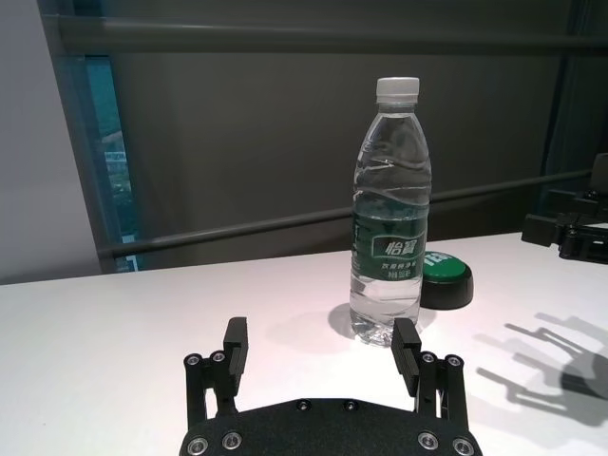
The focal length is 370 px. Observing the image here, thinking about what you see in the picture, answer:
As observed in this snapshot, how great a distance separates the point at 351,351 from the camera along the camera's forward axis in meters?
0.332

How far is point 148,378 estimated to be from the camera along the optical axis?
306 mm

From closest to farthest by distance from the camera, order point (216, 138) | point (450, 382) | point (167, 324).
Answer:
1. point (450, 382)
2. point (167, 324)
3. point (216, 138)

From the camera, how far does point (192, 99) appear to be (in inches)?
32.30

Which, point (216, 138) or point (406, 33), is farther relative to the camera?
point (216, 138)

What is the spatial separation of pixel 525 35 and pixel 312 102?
0.550 metres

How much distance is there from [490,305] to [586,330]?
8.4 centimetres

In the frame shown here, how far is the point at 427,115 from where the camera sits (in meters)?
1.015

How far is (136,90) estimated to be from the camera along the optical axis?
78.0 centimetres

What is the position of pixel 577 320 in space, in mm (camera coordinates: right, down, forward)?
(274, 93, 366)

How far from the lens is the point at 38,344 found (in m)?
0.351

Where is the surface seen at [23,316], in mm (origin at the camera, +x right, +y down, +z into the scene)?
(-298, 96, 395)

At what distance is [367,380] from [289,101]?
0.731 m

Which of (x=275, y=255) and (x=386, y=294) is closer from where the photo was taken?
(x=386, y=294)

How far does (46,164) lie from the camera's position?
44.5cm

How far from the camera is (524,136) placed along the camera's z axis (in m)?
1.144

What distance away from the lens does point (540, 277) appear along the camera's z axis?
1.473ft

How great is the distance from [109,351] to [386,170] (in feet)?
0.959

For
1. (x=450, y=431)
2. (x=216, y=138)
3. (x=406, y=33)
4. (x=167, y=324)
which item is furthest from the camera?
(x=216, y=138)

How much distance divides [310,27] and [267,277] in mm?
482

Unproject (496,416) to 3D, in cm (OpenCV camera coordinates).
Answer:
(13.9, 13.4, 26.2)

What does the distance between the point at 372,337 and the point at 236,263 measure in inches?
9.26
